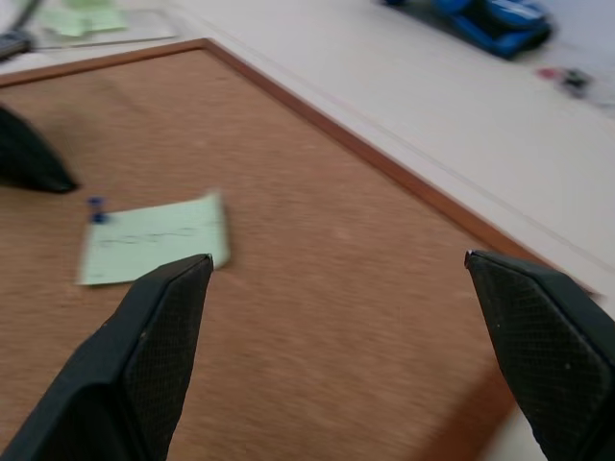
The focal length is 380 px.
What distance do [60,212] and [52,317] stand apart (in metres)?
0.069

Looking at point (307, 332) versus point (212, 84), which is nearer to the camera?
point (307, 332)

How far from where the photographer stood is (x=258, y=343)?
16.2cm

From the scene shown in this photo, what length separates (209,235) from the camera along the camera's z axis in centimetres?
20.1

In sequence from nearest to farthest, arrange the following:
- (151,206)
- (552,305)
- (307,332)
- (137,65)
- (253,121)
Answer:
1. (552,305)
2. (307,332)
3. (151,206)
4. (253,121)
5. (137,65)

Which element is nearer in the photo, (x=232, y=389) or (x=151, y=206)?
(x=232, y=389)

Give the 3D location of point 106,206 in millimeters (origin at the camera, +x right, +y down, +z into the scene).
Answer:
(-111, -13, 211)

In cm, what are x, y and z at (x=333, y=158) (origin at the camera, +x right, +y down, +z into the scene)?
(2.2, -4.8, 26.2)

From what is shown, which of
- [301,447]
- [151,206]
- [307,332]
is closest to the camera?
[301,447]

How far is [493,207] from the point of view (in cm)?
26.4

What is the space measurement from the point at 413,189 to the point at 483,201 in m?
0.062

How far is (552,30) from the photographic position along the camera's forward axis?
1.587 ft

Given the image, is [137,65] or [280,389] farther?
[137,65]

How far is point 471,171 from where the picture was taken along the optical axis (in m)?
0.291

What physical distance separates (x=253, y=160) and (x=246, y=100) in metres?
0.084

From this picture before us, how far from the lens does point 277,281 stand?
0.185m

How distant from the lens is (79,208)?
0.679 ft

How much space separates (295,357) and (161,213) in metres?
0.110

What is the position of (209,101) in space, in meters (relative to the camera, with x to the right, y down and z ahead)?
(-0.075, -0.102, 0.301)

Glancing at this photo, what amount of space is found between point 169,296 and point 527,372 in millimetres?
73

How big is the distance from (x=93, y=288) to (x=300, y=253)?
100mm

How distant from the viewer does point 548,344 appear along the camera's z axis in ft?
0.226

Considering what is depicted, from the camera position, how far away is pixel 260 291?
0.591ft
